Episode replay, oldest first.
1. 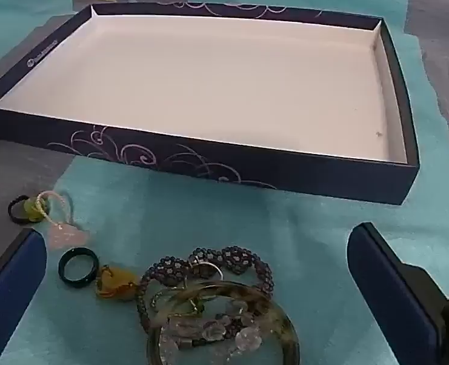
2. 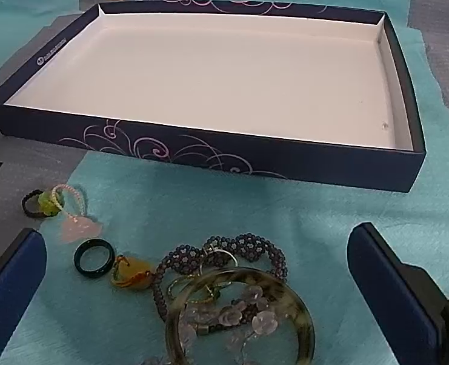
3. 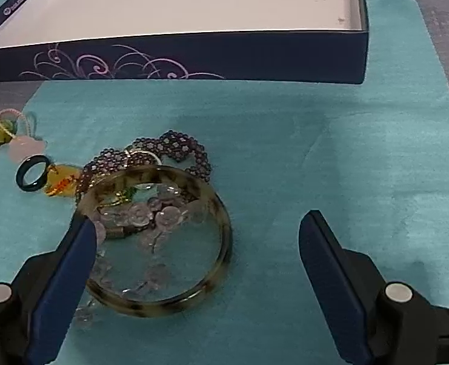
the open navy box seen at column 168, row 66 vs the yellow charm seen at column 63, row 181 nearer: The yellow charm.
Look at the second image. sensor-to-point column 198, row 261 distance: 17.6 cm.
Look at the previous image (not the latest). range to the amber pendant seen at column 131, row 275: 16.8 cm.
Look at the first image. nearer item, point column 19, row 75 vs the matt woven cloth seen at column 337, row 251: The matt woven cloth seen at column 337, row 251.
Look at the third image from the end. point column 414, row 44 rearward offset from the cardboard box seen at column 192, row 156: 9.8 cm.
